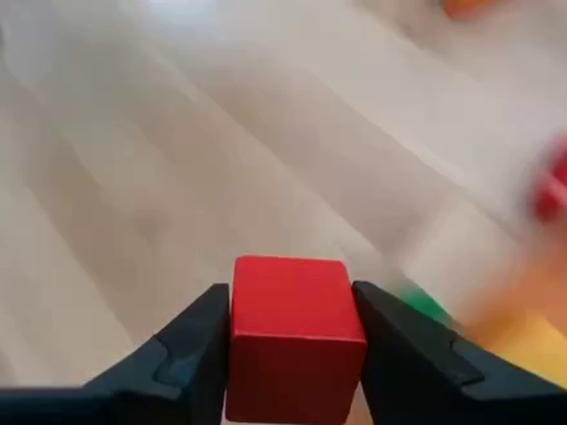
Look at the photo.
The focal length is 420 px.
<question>gripper aperture needed for the red block at pixel column 299, row 341?</question>
<answer>1.1 inches</answer>
<question>What's the span of the red block at pixel column 299, row 341 along its longest direction?</question>
<answer>1.5 inches</answer>
<question>How far off is the red block at pixel column 299, row 341 from whoever took this picture?</question>
<answer>3.3 inches</answer>
